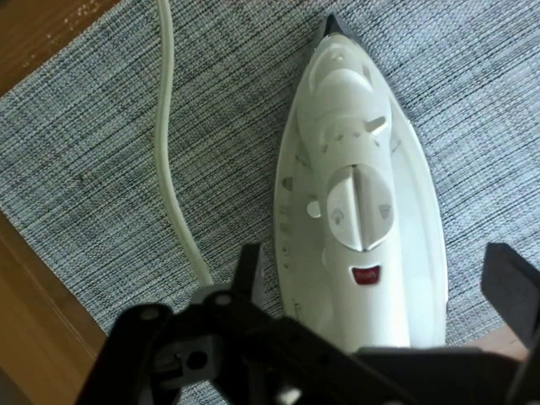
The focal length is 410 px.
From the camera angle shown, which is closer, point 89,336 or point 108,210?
point 108,210

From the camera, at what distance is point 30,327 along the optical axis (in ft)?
1.15

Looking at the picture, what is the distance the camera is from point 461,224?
0.919ft

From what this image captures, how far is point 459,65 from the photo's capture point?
255 mm

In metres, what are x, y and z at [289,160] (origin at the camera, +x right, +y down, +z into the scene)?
(0.012, -0.024, 0.238)

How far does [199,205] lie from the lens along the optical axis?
0.989ft

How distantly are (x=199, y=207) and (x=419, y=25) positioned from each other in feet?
0.62

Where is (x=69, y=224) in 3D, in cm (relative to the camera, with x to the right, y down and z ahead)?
(-14.9, 1.6, 32.0)

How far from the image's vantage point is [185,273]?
1.043 ft

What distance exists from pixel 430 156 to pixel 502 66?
0.07 meters

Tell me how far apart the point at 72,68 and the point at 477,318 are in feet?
1.10

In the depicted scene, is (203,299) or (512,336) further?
(512,336)

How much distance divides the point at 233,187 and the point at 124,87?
99 millimetres

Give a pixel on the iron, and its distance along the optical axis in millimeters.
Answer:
(367, 315), 172 millimeters

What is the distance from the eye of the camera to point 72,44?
0.28 m

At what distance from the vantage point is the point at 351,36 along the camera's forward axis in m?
0.26

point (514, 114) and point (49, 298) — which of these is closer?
point (514, 114)

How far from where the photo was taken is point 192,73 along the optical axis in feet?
0.91
